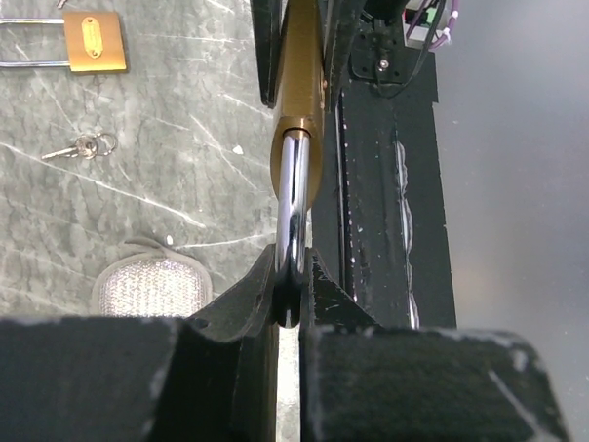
The separation between the fingertips and the small metal key seen at (85, 146) measures 0.272 meters.
